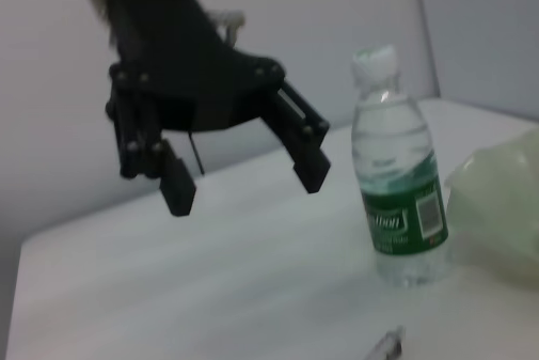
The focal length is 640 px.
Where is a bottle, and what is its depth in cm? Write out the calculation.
Position in the image: (399, 203)
Opposite edges: (368, 52), (424, 282)
Apparent size = sqrt((424 - 368)^2 + (282 - 52)^2) = 237 px
True size ≈ 17.5 cm
Distance from the camera = focal length * true size / apparent size = 640 * 17.5 / 237 = 47.3 cm
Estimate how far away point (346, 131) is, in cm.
88.7
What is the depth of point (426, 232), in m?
0.469
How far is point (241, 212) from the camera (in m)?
0.709
